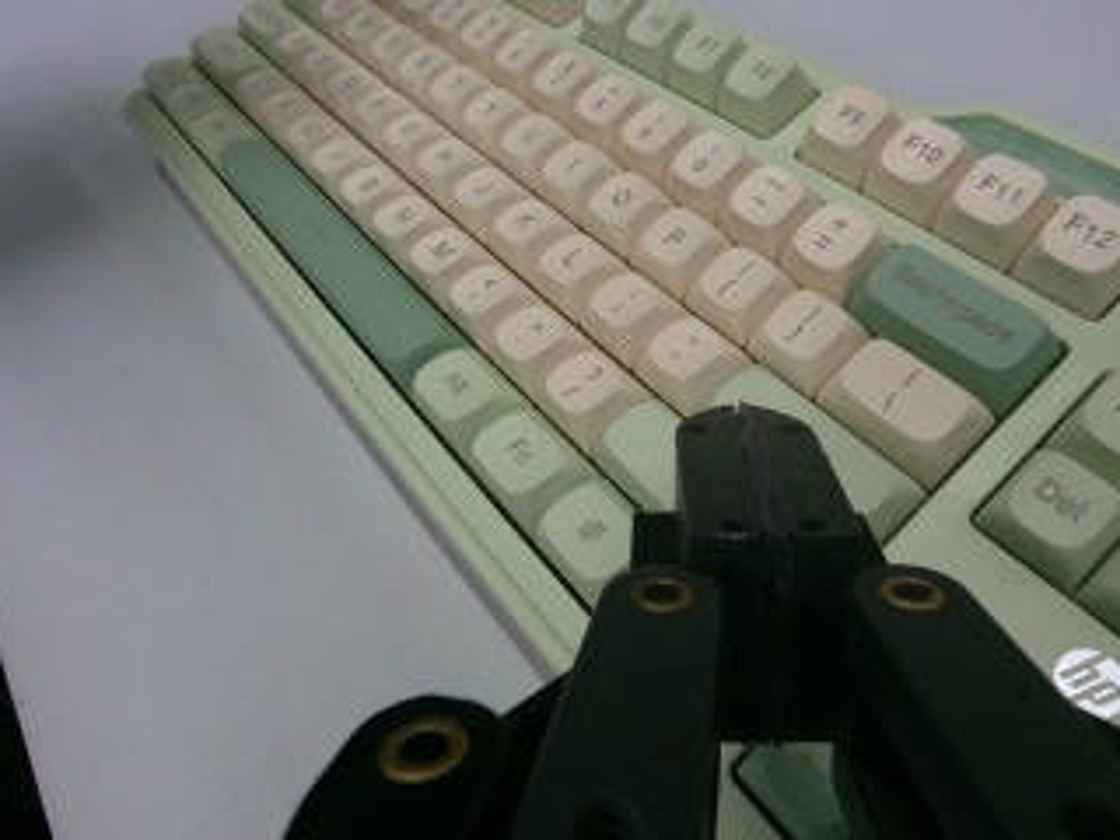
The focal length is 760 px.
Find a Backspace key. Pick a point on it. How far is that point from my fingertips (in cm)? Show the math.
Where the fingertips would meet: pixel (730, 463), depth ≈ 11.2 cm
Backspace key: pixel (953, 323), depth ≈ 13.7 cm
Ahead = object depth − fingertip depth = 13.7 − 11.2 = 2.5 cm
Right of the fingertips ≈ 4.2 cm
Down from the fingertips ≈ -2.4 cm
Straight-line distance = √(ahead² + right² + down²) = √(2.5² + 4.2² + (-2.4)²) = 5.4 cm
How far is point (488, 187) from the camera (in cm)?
18.8
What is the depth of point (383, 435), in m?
0.163
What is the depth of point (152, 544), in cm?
18.5
